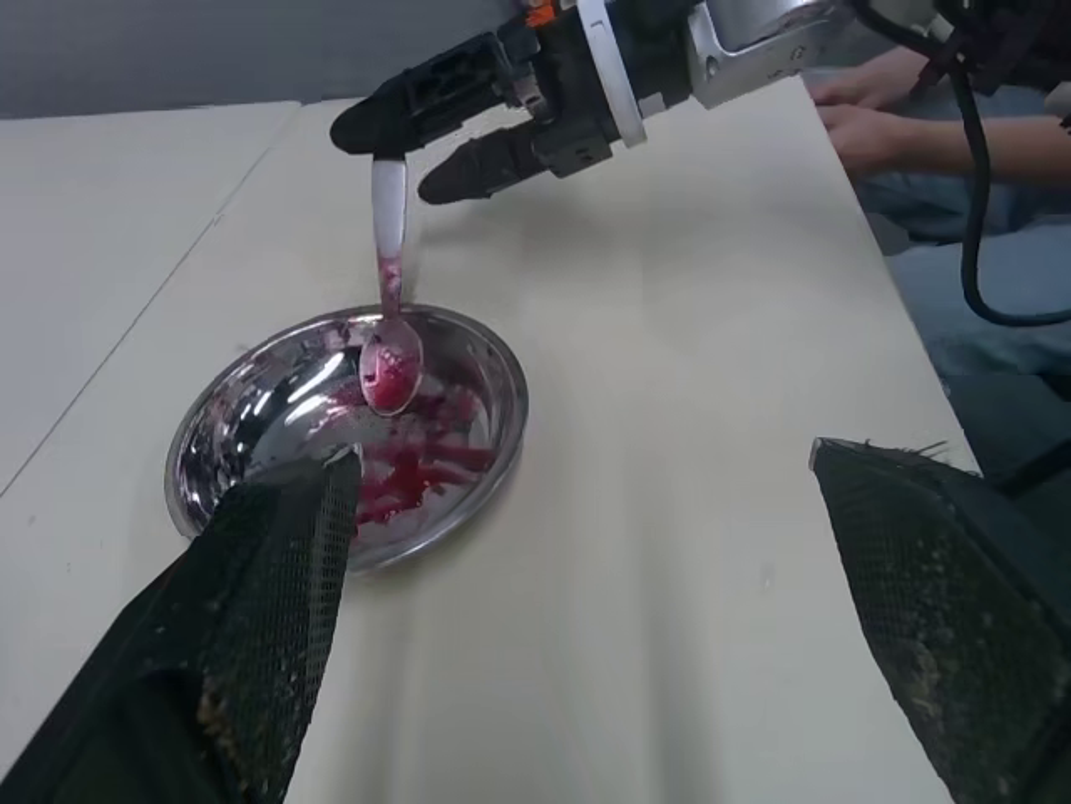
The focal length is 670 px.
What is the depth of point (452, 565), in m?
0.231
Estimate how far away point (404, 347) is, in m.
0.286
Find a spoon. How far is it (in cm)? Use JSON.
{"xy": [392, 355], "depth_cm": 28.5}
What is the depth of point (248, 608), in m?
0.064
